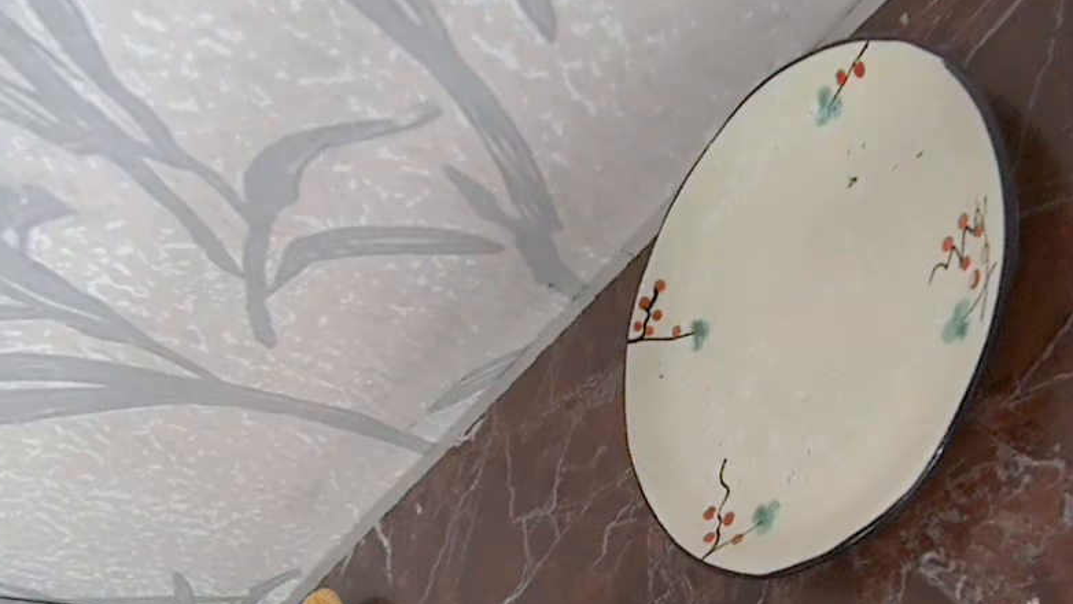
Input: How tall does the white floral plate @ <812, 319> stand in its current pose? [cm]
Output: 1.7 cm
